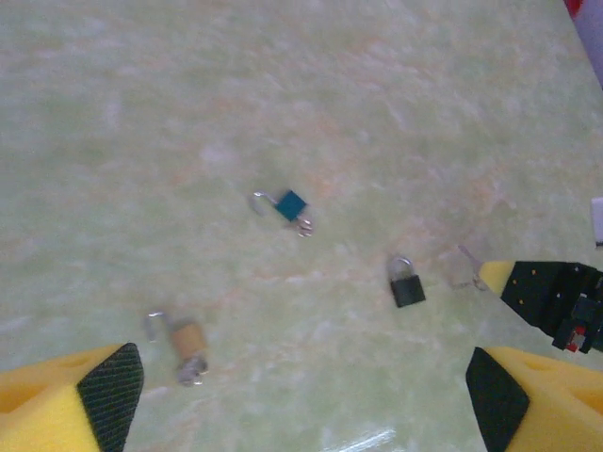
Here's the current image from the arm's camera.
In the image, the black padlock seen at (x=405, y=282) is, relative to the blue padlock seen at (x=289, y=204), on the right.
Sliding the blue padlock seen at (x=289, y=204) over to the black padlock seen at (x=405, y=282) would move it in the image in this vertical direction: down.
